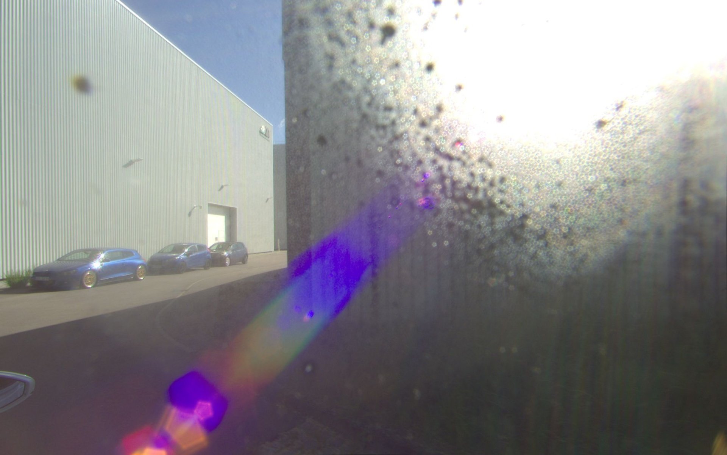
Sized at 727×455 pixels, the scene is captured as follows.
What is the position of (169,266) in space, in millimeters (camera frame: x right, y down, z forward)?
(-9421, 1500, 18026)

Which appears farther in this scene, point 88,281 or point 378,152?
point 88,281

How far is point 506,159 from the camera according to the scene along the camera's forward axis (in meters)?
5.01

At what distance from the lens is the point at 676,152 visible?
473 cm

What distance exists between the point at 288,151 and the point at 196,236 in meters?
25.5

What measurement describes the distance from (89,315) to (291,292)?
18.8 ft

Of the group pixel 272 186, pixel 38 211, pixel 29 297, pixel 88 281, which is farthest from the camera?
pixel 272 186

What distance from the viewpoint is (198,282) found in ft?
49.3

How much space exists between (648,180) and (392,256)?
11.3ft

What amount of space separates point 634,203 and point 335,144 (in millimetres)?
4020

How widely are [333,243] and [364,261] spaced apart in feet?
1.69

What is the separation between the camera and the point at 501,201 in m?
5.01

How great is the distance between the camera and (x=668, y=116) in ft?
15.6

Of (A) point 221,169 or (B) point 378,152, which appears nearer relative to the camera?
(B) point 378,152

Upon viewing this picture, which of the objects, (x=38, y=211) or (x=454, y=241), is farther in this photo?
(x=38, y=211)

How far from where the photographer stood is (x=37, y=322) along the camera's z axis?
728 centimetres

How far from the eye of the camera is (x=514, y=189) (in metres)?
4.98

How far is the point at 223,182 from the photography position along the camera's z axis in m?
32.2

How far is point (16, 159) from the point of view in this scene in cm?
1529

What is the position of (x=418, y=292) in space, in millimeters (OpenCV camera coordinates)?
(744, 767, 5077)

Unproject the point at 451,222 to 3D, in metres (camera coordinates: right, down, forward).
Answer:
(1.20, -0.15, 5.08)

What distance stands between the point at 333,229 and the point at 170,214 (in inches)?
925

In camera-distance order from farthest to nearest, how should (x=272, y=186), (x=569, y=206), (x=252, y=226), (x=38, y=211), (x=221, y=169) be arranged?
(x=272, y=186) → (x=252, y=226) → (x=221, y=169) → (x=38, y=211) → (x=569, y=206)
